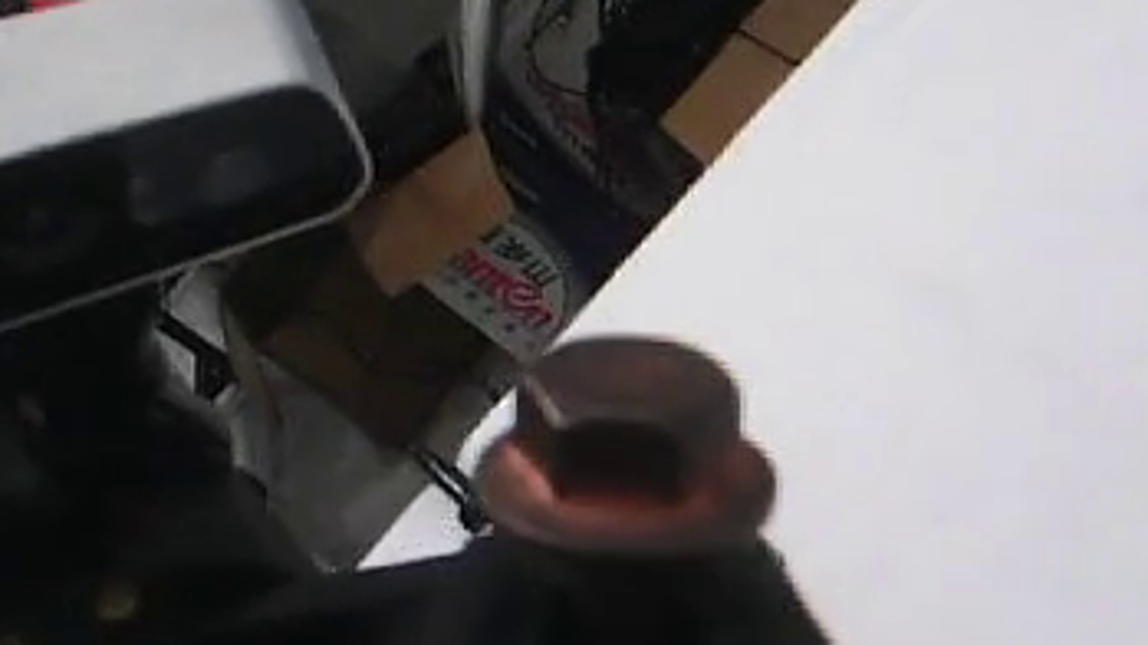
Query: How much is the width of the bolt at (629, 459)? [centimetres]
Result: 1.9
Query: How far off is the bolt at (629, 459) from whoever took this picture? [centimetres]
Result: 11.0
